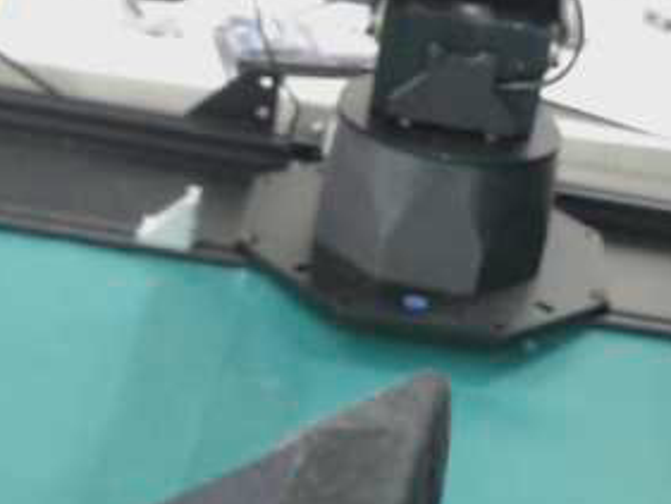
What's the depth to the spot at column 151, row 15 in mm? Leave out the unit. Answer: 1366
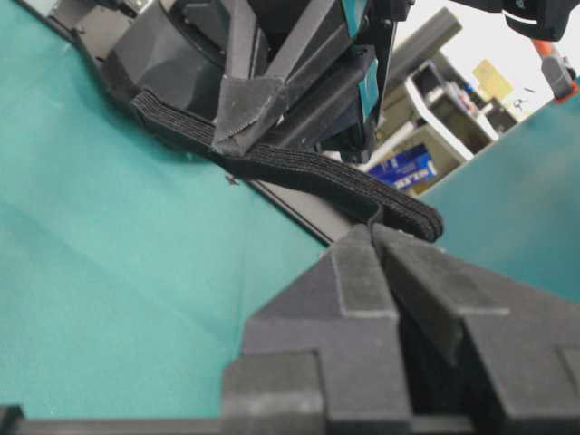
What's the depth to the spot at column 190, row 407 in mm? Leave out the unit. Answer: 398
